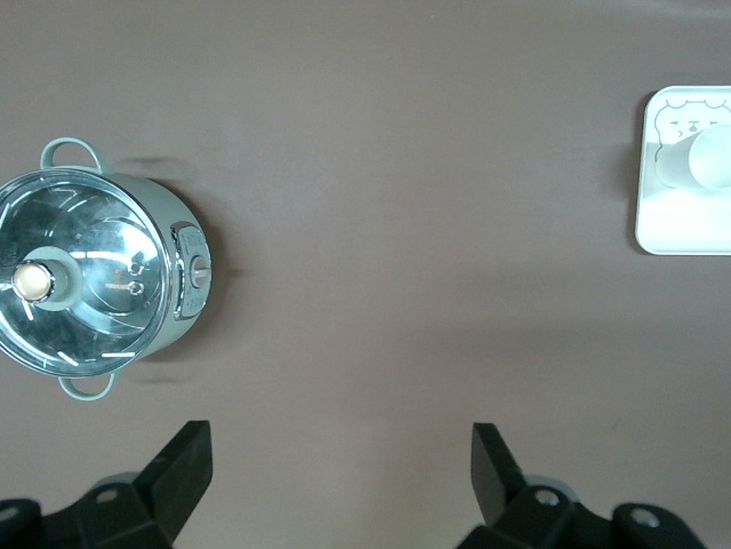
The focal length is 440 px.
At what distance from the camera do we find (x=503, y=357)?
636 mm

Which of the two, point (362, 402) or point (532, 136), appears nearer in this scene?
point (532, 136)

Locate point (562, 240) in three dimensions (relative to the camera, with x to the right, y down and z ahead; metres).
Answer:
(0.269, -0.054, 0.614)

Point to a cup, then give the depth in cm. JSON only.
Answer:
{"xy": [699, 159], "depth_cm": 51.5}

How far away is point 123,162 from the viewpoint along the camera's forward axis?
2.030ft

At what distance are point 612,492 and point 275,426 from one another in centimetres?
51.3

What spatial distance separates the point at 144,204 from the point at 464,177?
40.5 cm

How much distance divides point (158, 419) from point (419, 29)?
67.1cm

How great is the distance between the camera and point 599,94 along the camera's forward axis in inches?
23.23

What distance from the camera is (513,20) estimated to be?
0.582m

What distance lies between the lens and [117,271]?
1.913ft

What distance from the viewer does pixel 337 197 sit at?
616 millimetres

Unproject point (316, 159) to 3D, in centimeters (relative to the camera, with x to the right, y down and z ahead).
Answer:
(-7.2, -16.5, 61.1)

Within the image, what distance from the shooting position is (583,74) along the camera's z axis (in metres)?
0.588

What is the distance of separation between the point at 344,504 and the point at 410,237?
416 millimetres

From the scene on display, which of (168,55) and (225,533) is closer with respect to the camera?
(168,55)

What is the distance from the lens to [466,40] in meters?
0.587
